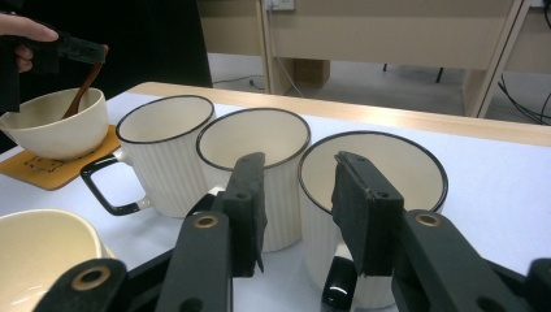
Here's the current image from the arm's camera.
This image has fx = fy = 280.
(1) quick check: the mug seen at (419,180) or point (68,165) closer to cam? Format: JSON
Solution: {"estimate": "mug seen at (419,180)"}
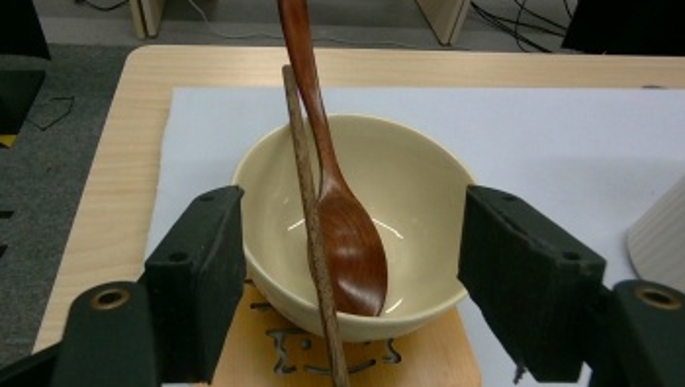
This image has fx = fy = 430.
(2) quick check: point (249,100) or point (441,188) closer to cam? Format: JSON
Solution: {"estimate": "point (441,188)"}
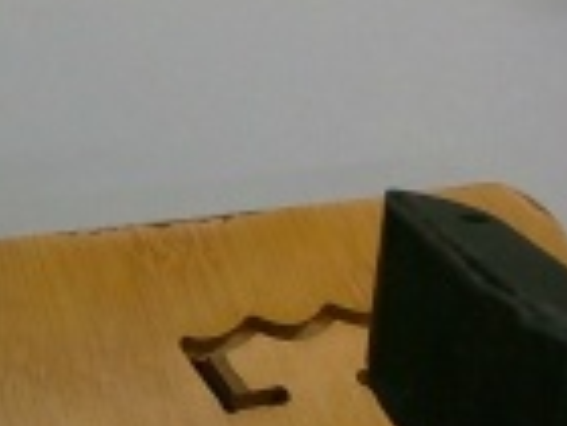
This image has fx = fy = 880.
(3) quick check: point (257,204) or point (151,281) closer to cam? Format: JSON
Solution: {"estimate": "point (151,281)"}
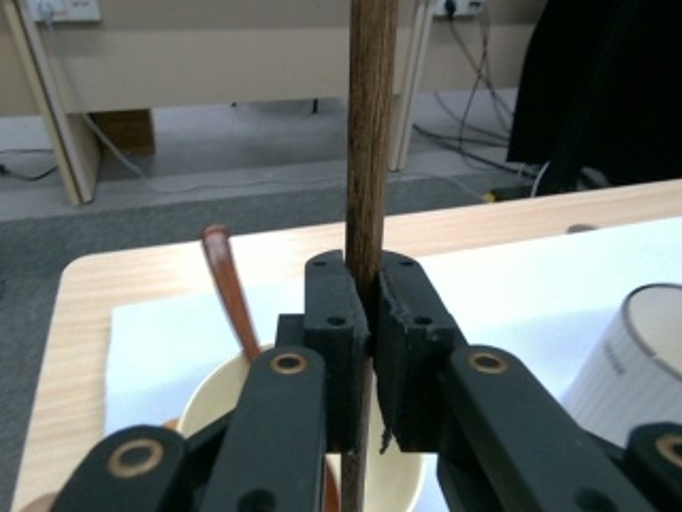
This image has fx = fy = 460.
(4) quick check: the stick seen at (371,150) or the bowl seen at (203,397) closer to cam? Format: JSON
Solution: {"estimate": "stick"}
